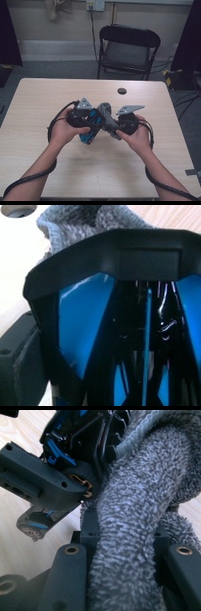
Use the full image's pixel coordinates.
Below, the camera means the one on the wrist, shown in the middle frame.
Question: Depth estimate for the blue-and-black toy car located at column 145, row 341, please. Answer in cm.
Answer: 7.5 cm.

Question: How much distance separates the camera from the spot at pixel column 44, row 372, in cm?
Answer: 8.5 cm.

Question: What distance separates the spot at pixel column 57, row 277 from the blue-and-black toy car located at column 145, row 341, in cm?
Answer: 3.2 cm.

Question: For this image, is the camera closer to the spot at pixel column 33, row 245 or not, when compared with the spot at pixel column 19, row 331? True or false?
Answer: False.

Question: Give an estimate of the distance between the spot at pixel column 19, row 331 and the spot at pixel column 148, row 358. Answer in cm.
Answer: 4.1 cm.

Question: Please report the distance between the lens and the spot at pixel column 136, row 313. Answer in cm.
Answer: 7.5 cm.

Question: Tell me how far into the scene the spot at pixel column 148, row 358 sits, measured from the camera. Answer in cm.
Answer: 7.5 cm.

